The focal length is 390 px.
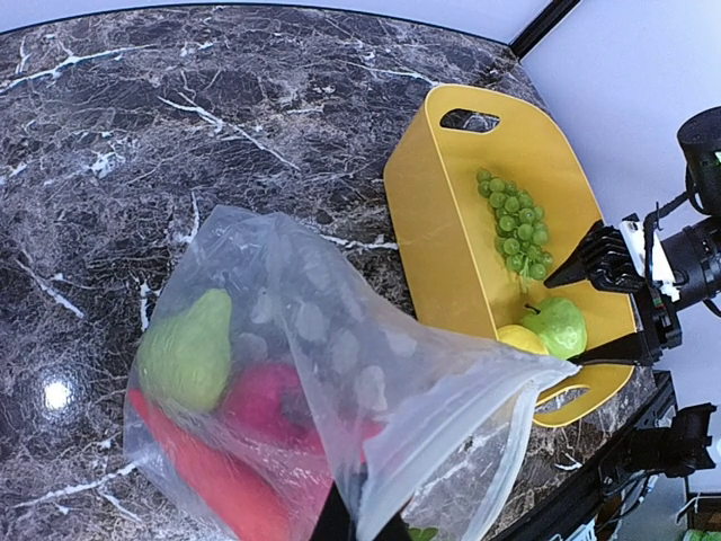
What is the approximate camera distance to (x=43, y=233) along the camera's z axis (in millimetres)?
259

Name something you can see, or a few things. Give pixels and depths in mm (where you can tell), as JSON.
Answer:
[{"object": "zipper", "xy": [473, 400]}, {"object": "green pear", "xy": [187, 349], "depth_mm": 243}]

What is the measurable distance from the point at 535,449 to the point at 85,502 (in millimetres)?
442

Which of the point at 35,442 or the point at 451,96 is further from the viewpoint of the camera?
the point at 451,96

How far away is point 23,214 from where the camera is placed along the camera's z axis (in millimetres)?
255

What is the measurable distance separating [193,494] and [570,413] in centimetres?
29.6

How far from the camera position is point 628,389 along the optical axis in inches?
18.42

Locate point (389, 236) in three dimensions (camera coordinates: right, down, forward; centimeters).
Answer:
(3.8, -3.6, 38.4)

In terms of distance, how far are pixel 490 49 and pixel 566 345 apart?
562mm

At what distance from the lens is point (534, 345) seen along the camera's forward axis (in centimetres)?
32.7

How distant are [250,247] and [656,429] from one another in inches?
22.48

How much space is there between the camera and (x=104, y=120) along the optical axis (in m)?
0.309

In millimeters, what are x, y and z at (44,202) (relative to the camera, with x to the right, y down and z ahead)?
(-273, -62, 266)

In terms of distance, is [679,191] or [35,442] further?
[679,191]

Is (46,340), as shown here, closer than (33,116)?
Yes

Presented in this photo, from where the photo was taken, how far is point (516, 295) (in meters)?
0.419

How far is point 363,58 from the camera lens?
46.2cm

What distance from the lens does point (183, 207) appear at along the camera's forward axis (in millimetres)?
315
